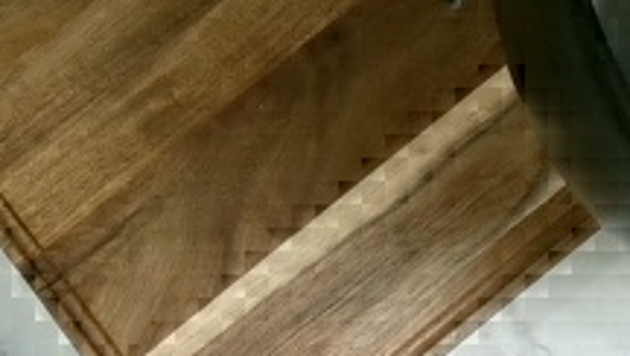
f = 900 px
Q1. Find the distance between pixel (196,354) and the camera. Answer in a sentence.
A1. Seen from the camera, pixel (196,354) lies at a depth of 442 millimeters.

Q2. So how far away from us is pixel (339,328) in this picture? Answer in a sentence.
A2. The distance from the camera to pixel (339,328) is 441 millimeters.

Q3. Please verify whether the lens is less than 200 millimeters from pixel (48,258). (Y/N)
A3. N

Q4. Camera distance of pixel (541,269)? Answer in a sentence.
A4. The distance from the camera to pixel (541,269) comes out to 440 millimeters.

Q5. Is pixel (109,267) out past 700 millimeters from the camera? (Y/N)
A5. N

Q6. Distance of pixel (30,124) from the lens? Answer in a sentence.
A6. The distance between the lens and pixel (30,124) is 462 millimeters.

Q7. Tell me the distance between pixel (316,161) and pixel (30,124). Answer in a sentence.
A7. The distance from pixel (316,161) to pixel (30,124) is 148 millimeters.

